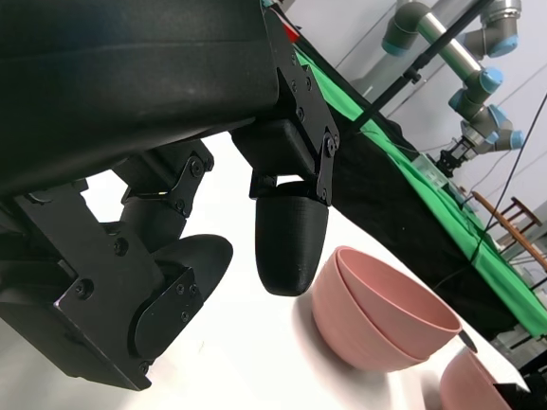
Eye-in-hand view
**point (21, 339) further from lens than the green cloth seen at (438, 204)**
no

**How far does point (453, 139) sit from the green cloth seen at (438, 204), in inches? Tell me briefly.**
The straight-line distance between the green cloth seen at (438, 204) and point (453, 139) is 19.4 inches.

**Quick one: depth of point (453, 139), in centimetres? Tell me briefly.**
The range from the camera to point (453, 139) is 135.1 centimetres.

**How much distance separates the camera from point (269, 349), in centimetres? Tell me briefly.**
Point (269, 349) lies at roughly 26.6 centimetres from the camera.

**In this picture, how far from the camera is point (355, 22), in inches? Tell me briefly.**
The camera sees point (355, 22) at a depth of 81.2 inches.

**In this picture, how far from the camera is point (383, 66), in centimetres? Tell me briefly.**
Point (383, 66) sits 184.5 centimetres from the camera.

